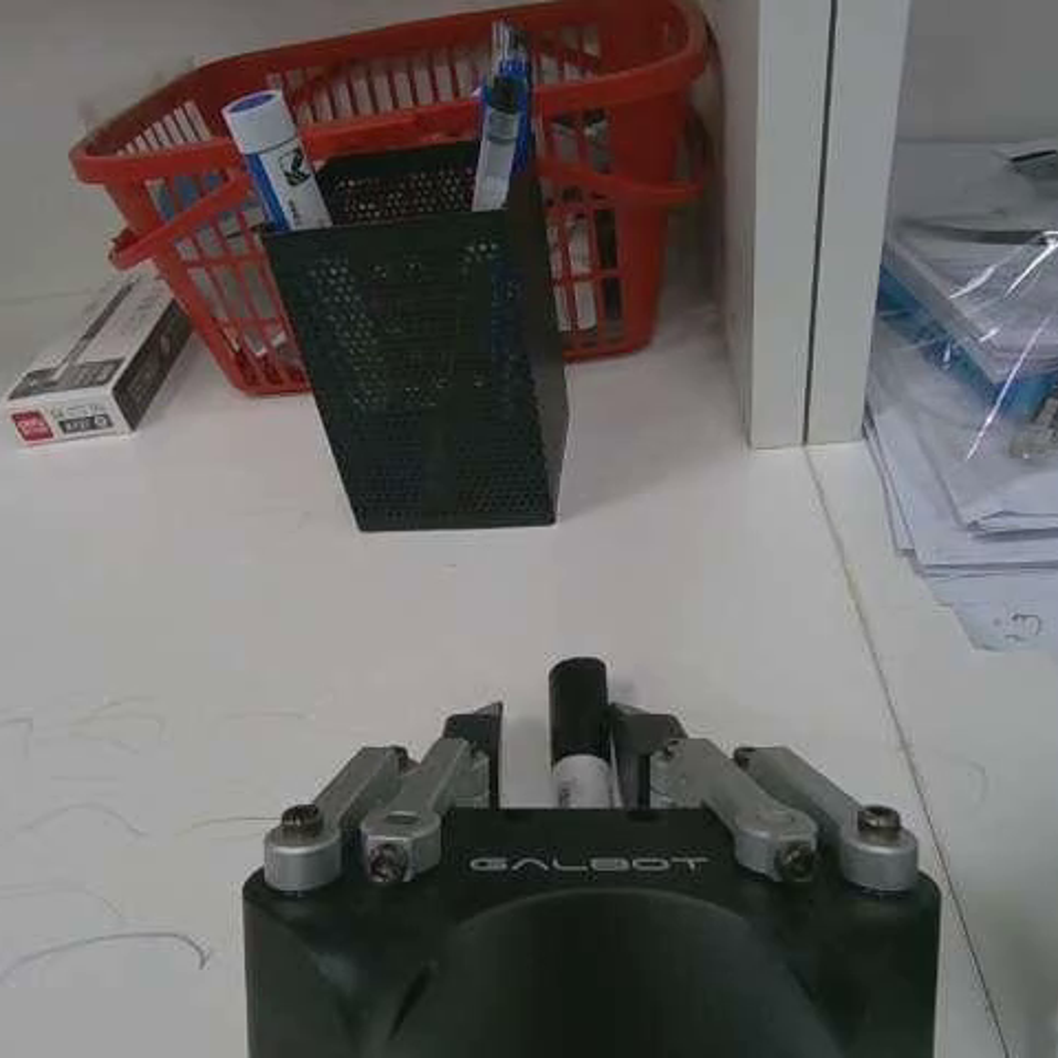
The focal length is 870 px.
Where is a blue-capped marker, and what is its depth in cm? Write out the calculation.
Location: (274, 162)
Opposite edges: (251, 174), (303, 155)
Size in the image = √((303 − 251)² + (174 − 155)²) = 55 px
Actual size ≈ 1.5 cm
Distance from the camera = focal length × actual size / size in the image = 870 × 1.5 / 55 = 23.7 cm
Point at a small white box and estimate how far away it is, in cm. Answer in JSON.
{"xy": [100, 355], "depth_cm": 41.2}
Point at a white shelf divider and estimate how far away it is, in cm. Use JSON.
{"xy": [803, 210], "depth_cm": 25.7}
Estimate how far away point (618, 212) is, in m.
0.324
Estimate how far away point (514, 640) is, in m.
0.262
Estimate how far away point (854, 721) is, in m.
0.222
